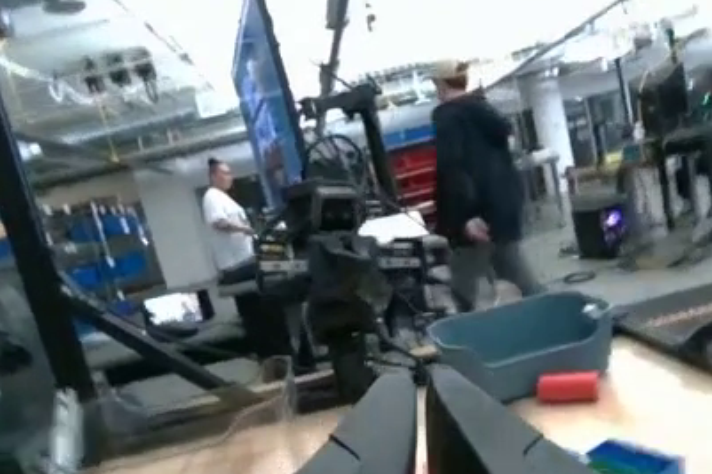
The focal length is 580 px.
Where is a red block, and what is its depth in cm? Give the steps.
Position in the image: (561, 387)
Opposite edges: (536, 389), (597, 386)
Size in the image = sqrt((597 - 536)^2 + (389 - 386)^2) = 61 px
Physical size: about 6.2 cm
Depth = focal length * physical size / size in the image = 580 * 6.2 / 61 = 59.0 cm
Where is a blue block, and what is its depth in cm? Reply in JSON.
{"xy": [661, 467], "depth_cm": 42.6}
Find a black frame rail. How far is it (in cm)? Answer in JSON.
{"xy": [61, 306], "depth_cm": 71.7}
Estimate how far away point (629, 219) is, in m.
5.284
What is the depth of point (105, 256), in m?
4.670
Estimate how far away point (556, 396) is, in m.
0.625
